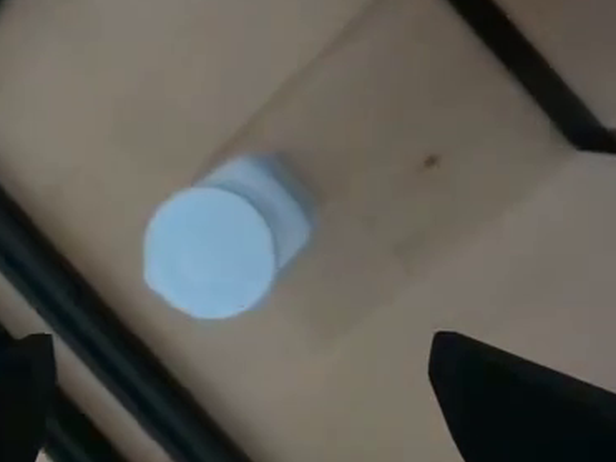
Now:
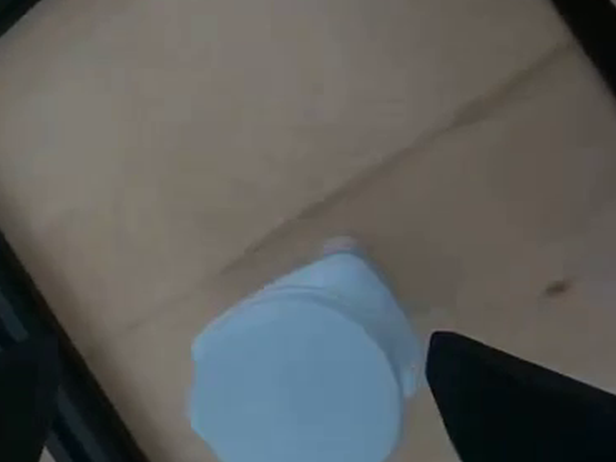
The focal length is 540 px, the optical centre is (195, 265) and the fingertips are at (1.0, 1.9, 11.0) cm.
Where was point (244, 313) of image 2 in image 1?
[175, 204]
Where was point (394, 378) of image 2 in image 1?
[268, 230]
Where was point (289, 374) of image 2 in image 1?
[205, 239]
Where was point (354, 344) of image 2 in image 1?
[241, 212]
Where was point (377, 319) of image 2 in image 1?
[263, 197]
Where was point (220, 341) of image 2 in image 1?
[157, 226]
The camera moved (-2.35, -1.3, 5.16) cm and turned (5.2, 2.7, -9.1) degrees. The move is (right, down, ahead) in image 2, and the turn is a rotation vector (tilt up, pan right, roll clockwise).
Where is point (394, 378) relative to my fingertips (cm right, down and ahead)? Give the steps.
Match in image 1: (268, 230)
Lens distortion: small
Without the rotation = (268, 230) rotated by (-5.2, -2.7, 9.1) degrees = (243, 289)
Disparity in x = 243 - 394 = -151 px
Pixels from centre = 243 - 195 = 48 px
Depth = (focal length * move right - pixels from centre * move ahead) / disparity = (540 * (-2.35) - 48 * 5.16) / (-151) = (-1269 - 247.68) / (-151) = -1516.68 / (-151) = 10.0 cm
Right of the camera = (x - centre x) * depth / focal length = (394 - 195) * 10.0 / 540 = 3.7 cm
Down from the camera = (y - centre y) * depth / focal length = (378 - 265) * 10.0 / 540 = 2.1 cm
From the fingertips = (right, down, depth) - fingertips = (3.7, 2.1, 10.0) - (1.0, 1.9, 11.0) = (2.7, 0.2, -1.0) cm
Between the fingers? maybe
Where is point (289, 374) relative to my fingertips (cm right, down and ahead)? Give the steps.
Match in image 1: (205, 239)
Lens distortion: small
Without the rotation = (205, 239) rotated by (-5.2, -2.7, 9.1) degrees = (180, 288)
Disparity in x = 180 - 289 = -109 px
Pixels from centre = 180 - 195 = -15 px
Depth = (focal length * move right - pixels from centre * move ahead) / disparity = (540 * (-2.35) - (-15) * 5.16) / (-109) = (-1269 - (-77.4)) / (-109) = -1191.6 / (-109) = 10.9 cm
Right of the camera = (x - centre x) * depth / focal length = (289 - 195) * 10.9 / 540 = 1.9 cm
Down from the camera = (y - centre y) * depth / focal length = (374 - 265) * 10.9 / 540 = 2.2 cm
From the fingertips = (right, down, depth) - fingertips = (1.9, 2.2, 10.9) - (1.0, 1.9, 11.0) = (0.9, 0.3, -0.1) cm
Between the fingers? yes
